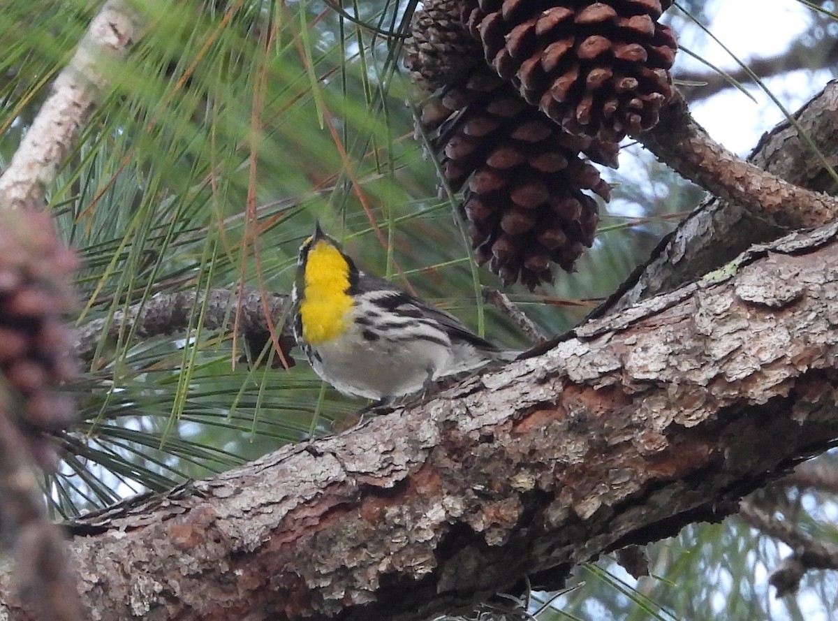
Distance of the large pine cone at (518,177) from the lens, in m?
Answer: 0.583 metres
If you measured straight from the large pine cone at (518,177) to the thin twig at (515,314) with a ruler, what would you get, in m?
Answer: 0.086 metres
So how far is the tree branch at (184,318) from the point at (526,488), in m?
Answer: 0.210 metres
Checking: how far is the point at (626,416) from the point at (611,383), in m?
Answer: 0.013 metres
